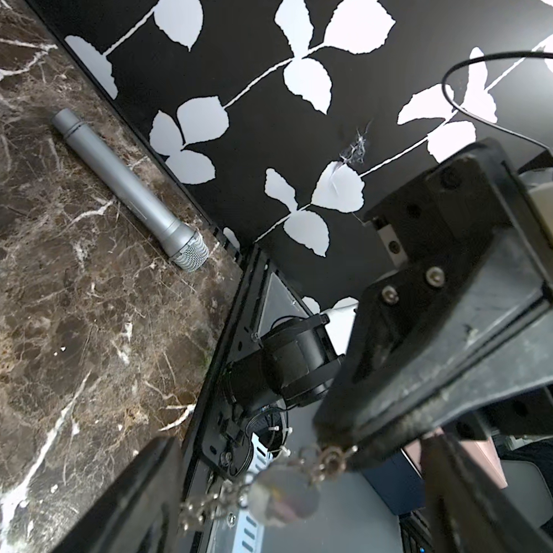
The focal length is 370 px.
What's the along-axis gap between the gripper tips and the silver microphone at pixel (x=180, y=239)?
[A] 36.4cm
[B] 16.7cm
A
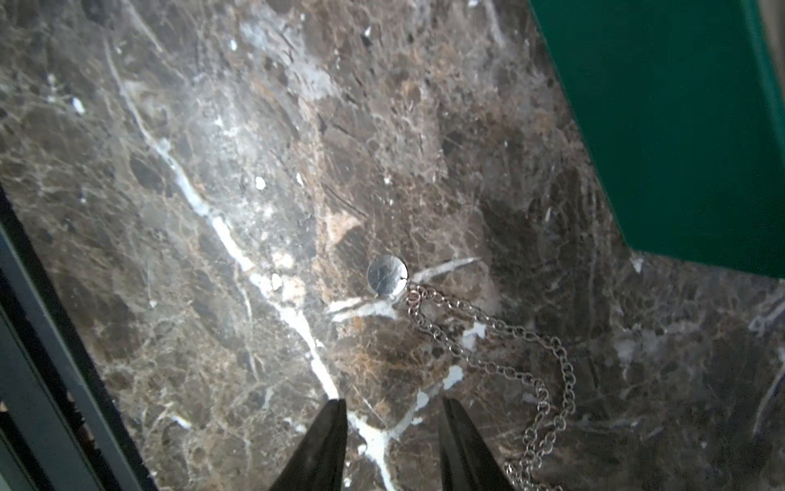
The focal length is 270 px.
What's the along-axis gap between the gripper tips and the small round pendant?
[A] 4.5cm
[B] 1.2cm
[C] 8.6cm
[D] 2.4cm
A
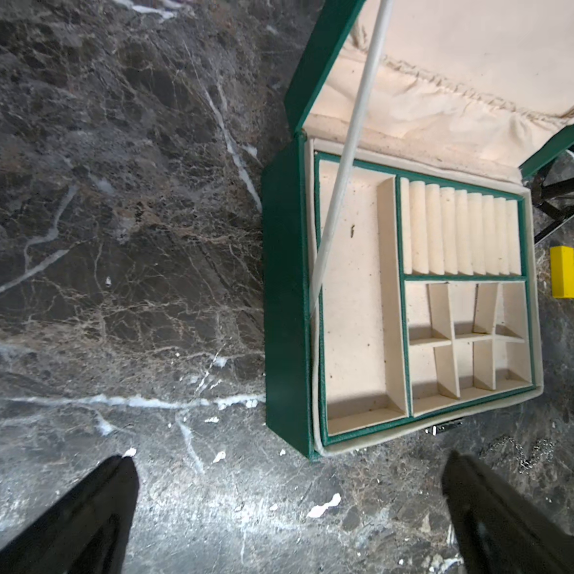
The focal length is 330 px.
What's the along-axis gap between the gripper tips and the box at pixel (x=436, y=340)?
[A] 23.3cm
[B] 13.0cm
B
